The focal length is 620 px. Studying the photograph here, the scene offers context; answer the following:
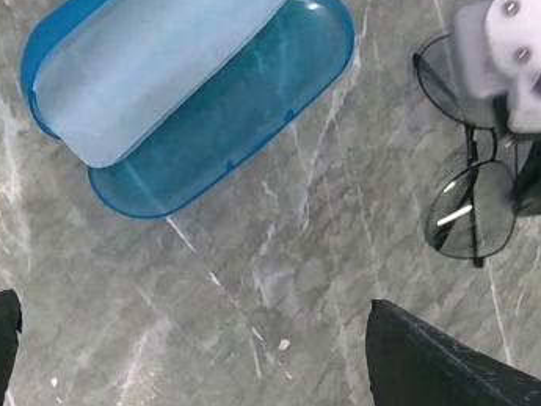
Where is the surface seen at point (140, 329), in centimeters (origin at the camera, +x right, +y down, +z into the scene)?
(-7.0, 6.9, 32.3)

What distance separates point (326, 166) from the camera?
13.96 inches

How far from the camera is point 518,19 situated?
0.233 meters

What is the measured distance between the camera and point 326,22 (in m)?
0.350

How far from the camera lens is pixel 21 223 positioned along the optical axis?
0.991 ft

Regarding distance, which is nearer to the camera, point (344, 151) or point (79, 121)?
point (79, 121)

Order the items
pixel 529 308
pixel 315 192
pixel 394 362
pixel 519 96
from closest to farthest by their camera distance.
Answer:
1. pixel 394 362
2. pixel 519 96
3. pixel 315 192
4. pixel 529 308

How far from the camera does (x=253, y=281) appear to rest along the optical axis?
0.343m

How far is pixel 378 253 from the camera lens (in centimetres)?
36.7

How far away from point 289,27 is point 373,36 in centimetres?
5.2

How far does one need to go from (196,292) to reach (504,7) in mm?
199

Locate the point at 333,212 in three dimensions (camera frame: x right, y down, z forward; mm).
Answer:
(35, 6, 357)

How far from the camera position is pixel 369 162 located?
36.3 centimetres

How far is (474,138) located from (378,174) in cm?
6.7

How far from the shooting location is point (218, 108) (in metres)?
0.333

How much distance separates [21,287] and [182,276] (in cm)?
8.4

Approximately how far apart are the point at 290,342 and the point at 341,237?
0.219ft

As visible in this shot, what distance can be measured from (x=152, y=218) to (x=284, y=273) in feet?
0.278

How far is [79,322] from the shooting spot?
1.025 ft

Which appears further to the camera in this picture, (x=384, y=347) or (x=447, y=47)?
(x=447, y=47)

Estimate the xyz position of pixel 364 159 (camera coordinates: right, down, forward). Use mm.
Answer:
(53, -25, 362)

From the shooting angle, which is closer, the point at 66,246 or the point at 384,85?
the point at 66,246

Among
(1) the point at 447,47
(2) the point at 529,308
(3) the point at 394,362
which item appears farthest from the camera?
(2) the point at 529,308
